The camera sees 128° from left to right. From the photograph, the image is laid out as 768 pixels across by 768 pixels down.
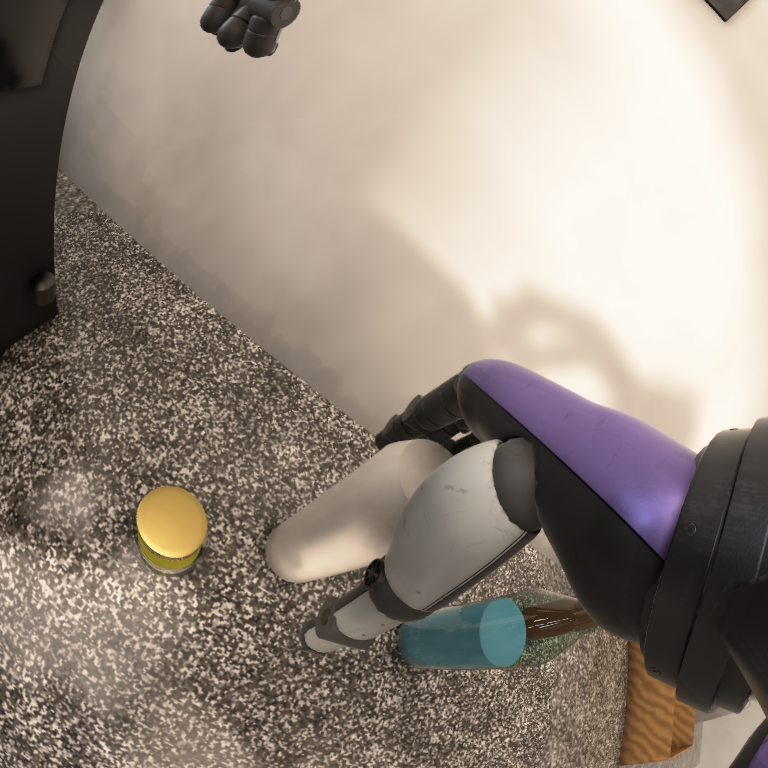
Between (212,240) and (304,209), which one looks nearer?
(304,209)

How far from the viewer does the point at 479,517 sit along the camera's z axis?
0.117m

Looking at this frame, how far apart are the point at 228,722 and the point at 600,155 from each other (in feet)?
2.585

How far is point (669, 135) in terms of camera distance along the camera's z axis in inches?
9.90

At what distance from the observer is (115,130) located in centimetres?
44.7

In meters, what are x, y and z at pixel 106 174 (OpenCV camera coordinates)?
(-0.659, -0.497, 0.518)

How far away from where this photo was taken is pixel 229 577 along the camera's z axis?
1.043 feet

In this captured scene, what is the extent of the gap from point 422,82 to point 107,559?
2.209 ft

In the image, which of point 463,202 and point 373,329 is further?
point 373,329

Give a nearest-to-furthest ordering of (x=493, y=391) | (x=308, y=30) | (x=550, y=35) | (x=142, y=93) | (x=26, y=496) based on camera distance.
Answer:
(x=493, y=391) < (x=26, y=496) < (x=550, y=35) < (x=308, y=30) < (x=142, y=93)

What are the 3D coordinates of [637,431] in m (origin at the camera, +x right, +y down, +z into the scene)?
(0.080, 0.015, 0.087)

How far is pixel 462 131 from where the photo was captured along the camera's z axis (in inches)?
13.91

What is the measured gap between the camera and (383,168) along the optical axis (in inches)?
16.23

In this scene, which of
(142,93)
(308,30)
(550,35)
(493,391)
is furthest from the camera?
(142,93)

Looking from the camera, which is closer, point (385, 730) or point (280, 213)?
point (385, 730)

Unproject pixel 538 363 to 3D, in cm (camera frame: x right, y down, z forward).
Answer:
(24.6, -3.3, 51.0)

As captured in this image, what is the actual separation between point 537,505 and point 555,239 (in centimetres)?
41.8

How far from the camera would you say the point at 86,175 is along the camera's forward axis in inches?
20.87

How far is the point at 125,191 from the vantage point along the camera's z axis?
1.755 ft

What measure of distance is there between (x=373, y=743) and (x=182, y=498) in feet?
1.262

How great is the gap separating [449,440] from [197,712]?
1.332 ft

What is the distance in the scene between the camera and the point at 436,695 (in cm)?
34.2

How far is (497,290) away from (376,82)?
347mm
